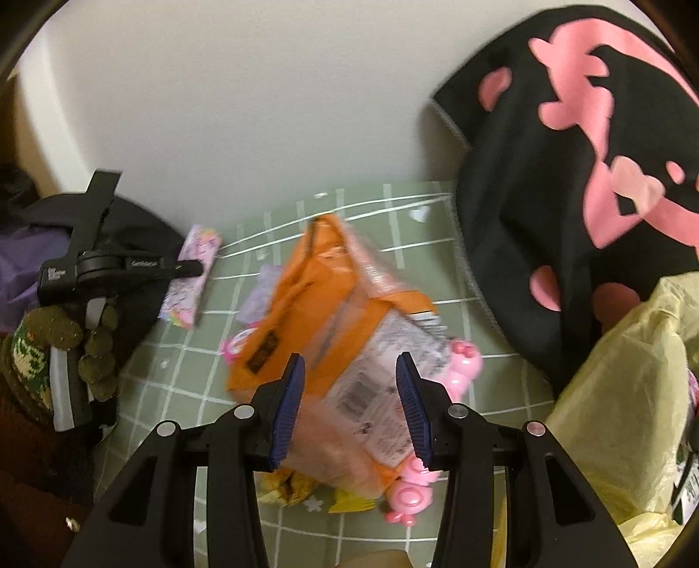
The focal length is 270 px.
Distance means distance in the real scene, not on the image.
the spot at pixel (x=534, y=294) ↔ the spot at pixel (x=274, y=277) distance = 10 inches
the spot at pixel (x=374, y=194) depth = 10 inches
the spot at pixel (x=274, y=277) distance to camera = 11 inches
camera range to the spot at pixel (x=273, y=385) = 4 inches
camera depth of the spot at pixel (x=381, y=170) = 10 inches
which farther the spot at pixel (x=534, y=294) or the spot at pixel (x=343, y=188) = the spot at pixel (x=343, y=188)
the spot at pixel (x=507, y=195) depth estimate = 6 inches
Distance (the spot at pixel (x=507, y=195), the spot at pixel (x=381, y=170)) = 6 inches
